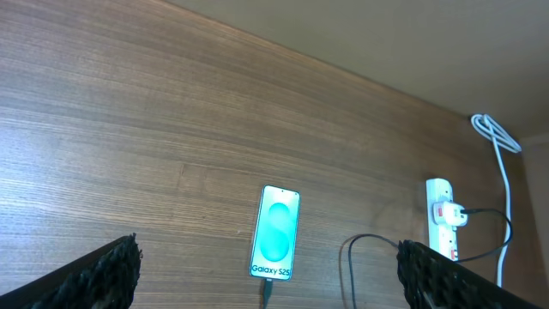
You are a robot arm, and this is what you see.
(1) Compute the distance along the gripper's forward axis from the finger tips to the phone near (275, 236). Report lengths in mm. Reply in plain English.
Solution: 281 mm or so.
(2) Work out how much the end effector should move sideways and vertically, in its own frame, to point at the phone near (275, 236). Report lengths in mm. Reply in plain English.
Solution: Go 1 mm to the right and 249 mm down.
